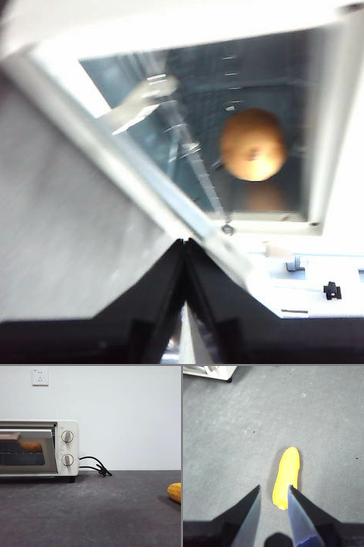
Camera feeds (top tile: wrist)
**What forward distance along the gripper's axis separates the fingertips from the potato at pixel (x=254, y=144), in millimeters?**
188mm forward.

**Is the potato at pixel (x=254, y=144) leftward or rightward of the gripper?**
Should be right.

